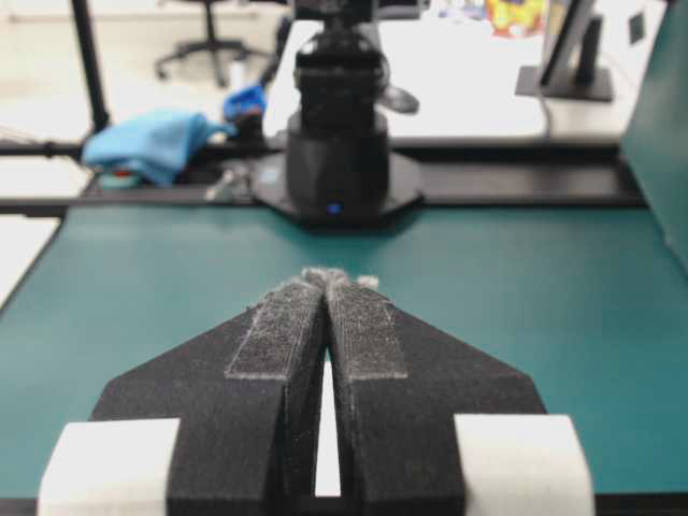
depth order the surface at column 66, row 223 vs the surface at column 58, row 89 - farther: The surface at column 58, row 89
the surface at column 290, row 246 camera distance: 73.4 cm
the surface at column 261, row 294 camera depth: 66.1 cm
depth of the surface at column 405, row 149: 93.3 cm
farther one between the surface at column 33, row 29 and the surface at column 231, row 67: The surface at column 33, row 29
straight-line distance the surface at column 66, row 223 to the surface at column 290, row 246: 25.8 cm
